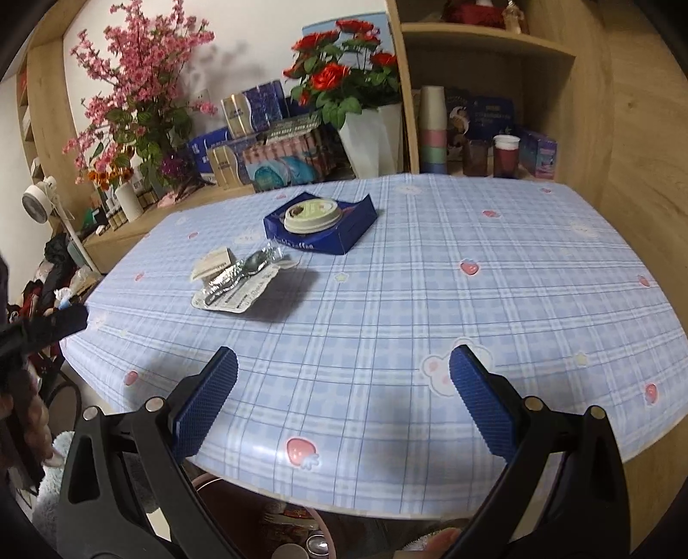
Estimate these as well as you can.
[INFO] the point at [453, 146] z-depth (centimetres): 67
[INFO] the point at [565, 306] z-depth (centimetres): 23
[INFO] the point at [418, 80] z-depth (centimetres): 66
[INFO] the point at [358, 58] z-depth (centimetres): 50
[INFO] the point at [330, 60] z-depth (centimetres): 43
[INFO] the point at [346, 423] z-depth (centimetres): 19
